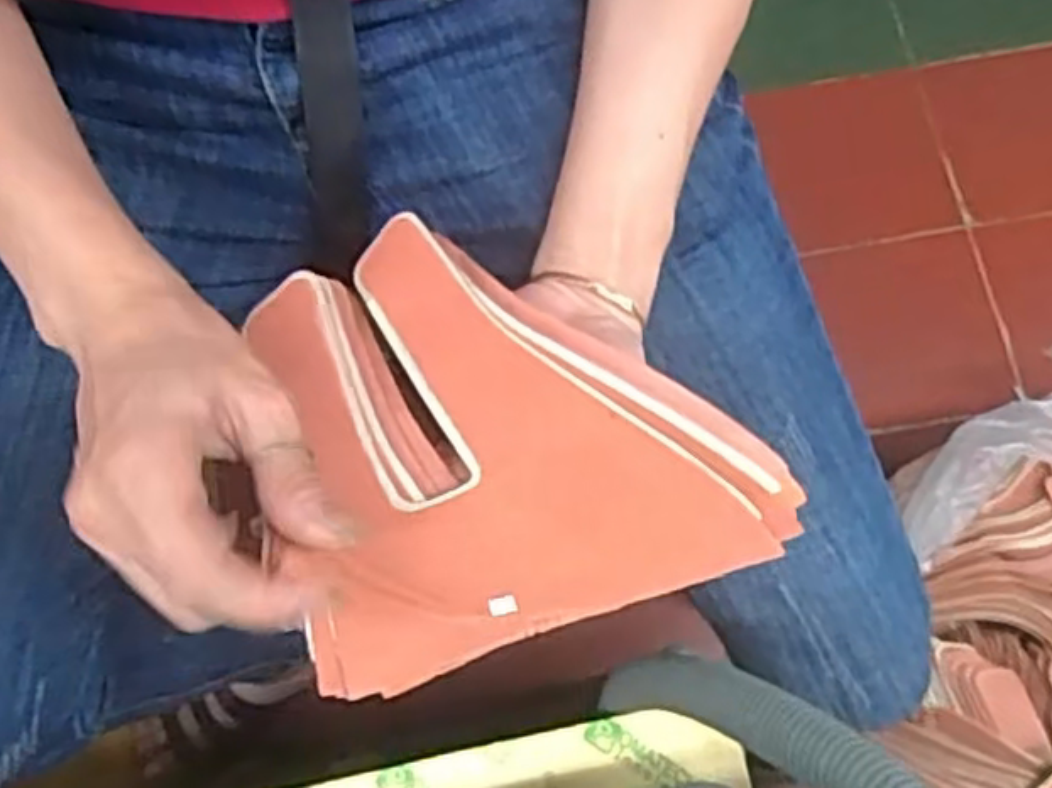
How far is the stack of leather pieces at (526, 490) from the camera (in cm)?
38.3
